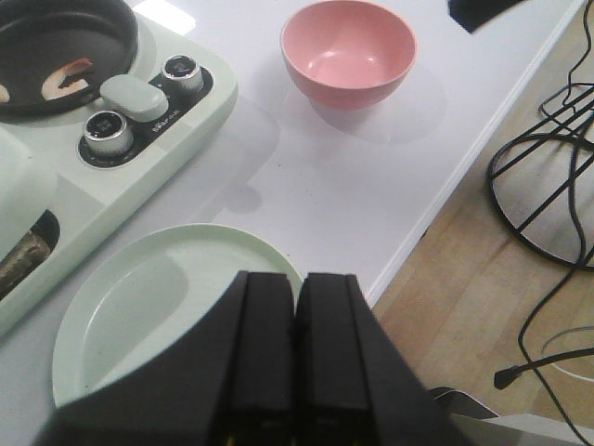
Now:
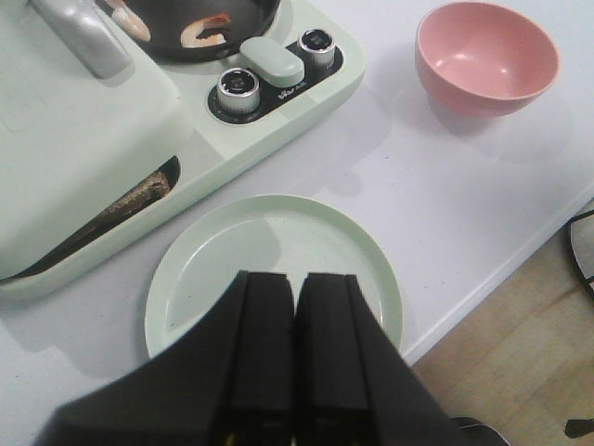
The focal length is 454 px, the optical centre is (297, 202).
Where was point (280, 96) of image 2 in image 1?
[154, 128]
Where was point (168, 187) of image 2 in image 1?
[47, 248]
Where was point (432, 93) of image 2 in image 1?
[308, 94]
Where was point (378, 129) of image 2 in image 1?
[267, 139]
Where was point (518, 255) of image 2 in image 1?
[417, 230]
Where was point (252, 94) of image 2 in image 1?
[121, 134]
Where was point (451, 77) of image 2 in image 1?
[326, 75]
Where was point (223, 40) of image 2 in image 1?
[85, 84]
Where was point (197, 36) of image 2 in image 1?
[59, 86]
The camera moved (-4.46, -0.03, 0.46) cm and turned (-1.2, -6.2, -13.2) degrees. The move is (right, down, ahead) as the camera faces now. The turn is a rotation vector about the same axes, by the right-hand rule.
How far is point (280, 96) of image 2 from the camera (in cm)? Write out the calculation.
Match in image 1: (154, 128)
Lens distortion: small
Corrected for the turn = (154, 128) rotated by (1.2, 6.2, 13.2) degrees = (227, 96)
Shift in x = 227 - 280 = -53 px
Pixels from centre = 227 - 297 = -70 px
Depth = (focal length * move right - pixels from centre * move ahead) / shift = (454 * (-4.46) - (-70) * 0.46) / (-53) = (-2024.84 - (-32.2)) / (-53) = -1992.64 / (-53) = 37.6 cm
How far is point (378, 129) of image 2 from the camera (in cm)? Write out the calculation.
Match in image 1: (267, 139)
Lens distortion: small
Corrected for the turn = (267, 139) rotated by (1.2, 6.2, 13.2) degrees = (332, 130)
Shift in x = 332 - 378 = -46 px
Pixels from centre = 332 - 297 = 35 px
Depth = (focal length * move right - pixels from centre * move ahead) / shift = (454 * (-4.46) - 35 * 0.46) / (-46) = (-2024.84 - 16.1) / (-46) = -2040.94 / (-46) = 44.4 cm
